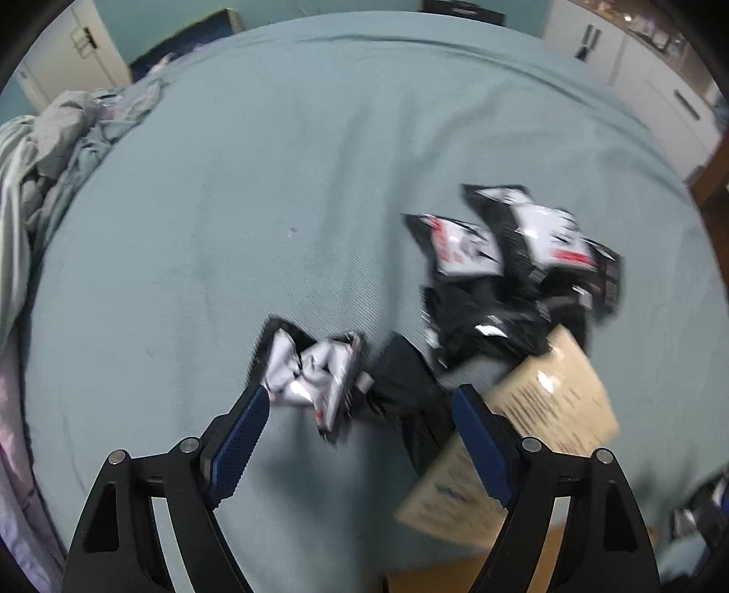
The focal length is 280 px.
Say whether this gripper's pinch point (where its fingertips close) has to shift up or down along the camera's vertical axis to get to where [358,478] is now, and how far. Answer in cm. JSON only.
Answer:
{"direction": "down", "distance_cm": 6.2}

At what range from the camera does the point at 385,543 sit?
5.00 inches

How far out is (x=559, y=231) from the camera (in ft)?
0.394

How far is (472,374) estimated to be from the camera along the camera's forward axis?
15.6cm

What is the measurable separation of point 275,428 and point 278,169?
0.641 ft

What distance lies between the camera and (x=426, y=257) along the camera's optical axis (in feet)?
0.582

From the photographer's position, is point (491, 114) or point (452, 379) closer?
point (452, 379)

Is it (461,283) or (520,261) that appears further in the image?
(461,283)

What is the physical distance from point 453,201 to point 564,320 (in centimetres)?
11.6

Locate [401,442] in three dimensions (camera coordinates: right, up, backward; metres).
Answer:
(0.022, -0.075, -0.146)

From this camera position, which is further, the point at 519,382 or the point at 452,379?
the point at 452,379

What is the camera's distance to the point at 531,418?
0.388 feet

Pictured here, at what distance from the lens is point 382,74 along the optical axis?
0.829 ft

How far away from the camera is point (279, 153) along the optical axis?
215mm

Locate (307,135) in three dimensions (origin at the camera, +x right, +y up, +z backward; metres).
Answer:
(-0.049, 0.159, -0.219)

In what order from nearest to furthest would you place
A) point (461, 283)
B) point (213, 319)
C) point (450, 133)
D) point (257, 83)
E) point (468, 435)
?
point (468, 435) < point (461, 283) < point (213, 319) < point (450, 133) < point (257, 83)

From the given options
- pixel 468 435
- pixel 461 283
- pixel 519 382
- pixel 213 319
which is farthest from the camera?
pixel 213 319

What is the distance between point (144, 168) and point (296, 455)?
1.159ft

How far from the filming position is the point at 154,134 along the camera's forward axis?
10.17 inches

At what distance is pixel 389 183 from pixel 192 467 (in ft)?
0.678

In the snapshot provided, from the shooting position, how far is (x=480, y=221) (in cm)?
18.3

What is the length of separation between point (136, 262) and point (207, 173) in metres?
0.106

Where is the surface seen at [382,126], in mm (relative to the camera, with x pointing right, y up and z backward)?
(19, 167, -218)

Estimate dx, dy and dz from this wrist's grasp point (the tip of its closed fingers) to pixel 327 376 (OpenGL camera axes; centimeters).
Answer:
(-1.7, 0.2, -0.5)

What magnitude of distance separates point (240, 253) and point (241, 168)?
93 mm

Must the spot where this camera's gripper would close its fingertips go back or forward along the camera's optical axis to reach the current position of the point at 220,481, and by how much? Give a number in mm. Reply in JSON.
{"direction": "back", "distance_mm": 67}

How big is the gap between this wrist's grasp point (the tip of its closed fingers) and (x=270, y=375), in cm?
4.6
